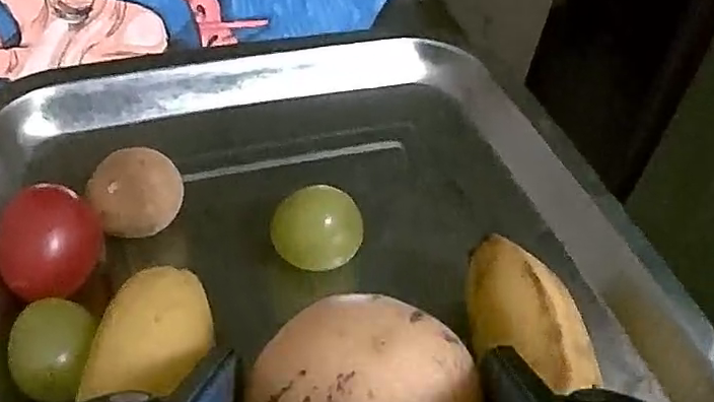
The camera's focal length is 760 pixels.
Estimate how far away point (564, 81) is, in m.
1.015
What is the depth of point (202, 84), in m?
0.271
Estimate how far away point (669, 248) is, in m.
0.849
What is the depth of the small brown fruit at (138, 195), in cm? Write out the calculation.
Physical span ≈ 2.7 cm
Opposite edges: (114, 151), (158, 232)
Apparent span = sqrt((158 - 114)^2 + (232 - 151)^2) = 92 px
Distance = focal length * physical span / apparent span = 760 * 2.7 / 92 = 22.3 cm
